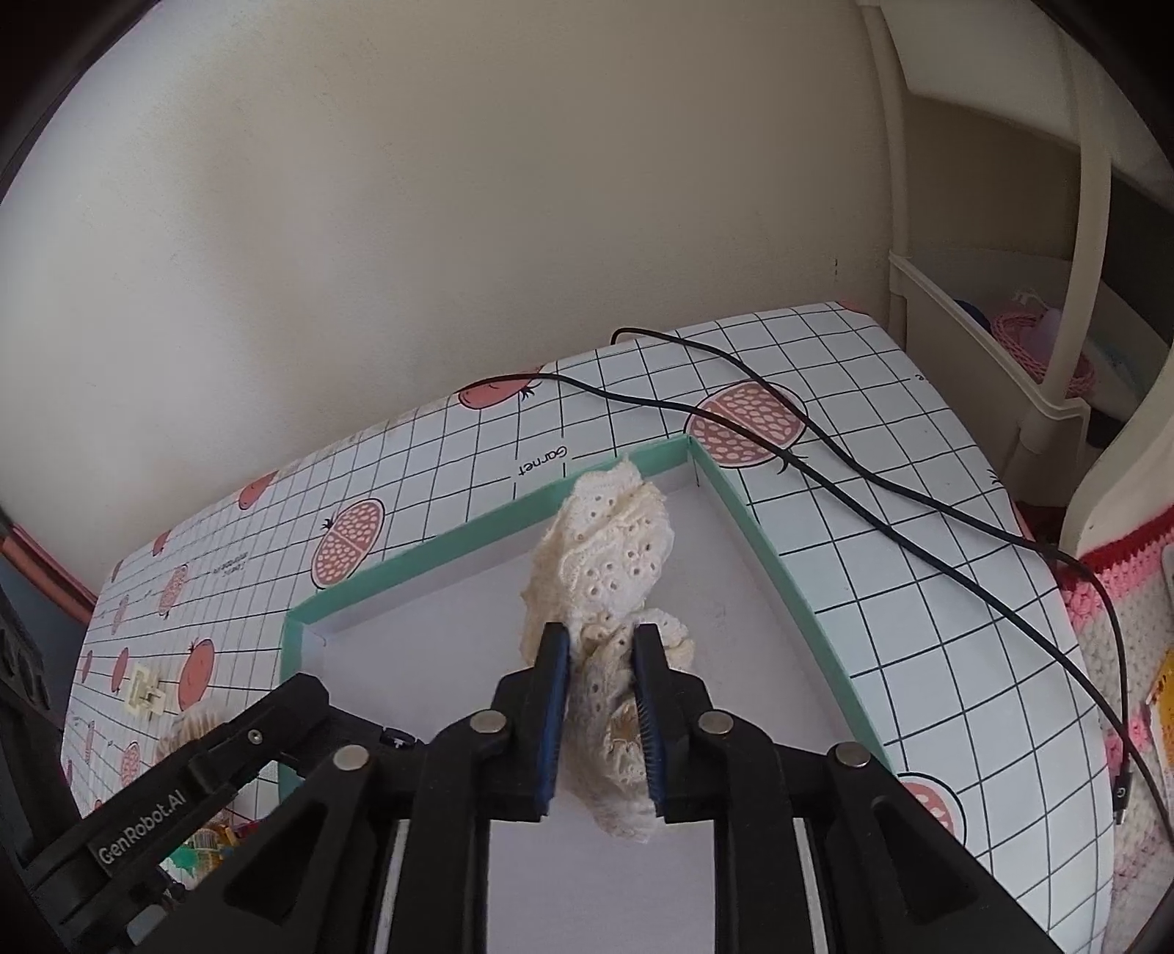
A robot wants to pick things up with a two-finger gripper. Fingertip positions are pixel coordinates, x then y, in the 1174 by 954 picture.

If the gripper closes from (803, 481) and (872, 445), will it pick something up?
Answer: No

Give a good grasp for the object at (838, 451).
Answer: [[746, 400], [779, 382]]

